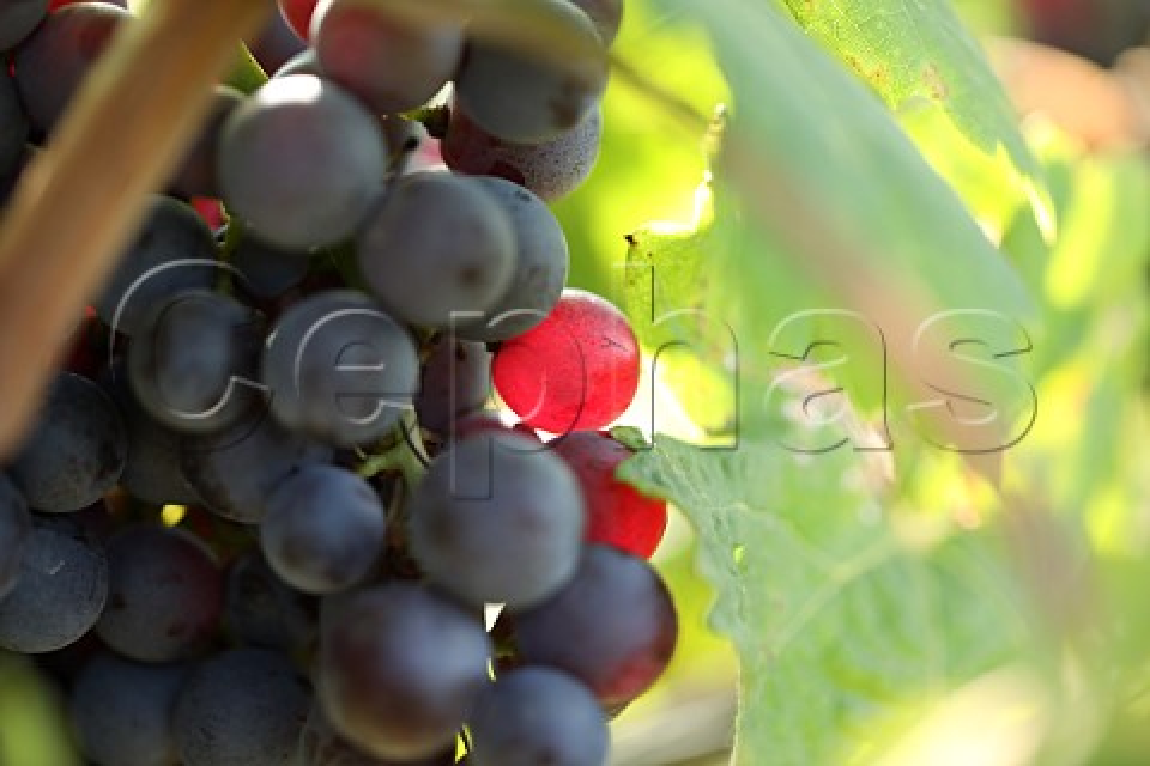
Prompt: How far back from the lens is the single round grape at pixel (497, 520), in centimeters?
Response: approximately 21.4 cm

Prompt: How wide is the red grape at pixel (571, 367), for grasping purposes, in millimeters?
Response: approximately 14 mm

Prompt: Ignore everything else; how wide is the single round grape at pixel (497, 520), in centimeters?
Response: approximately 1.4 cm

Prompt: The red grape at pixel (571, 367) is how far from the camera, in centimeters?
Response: approximately 24.9 cm

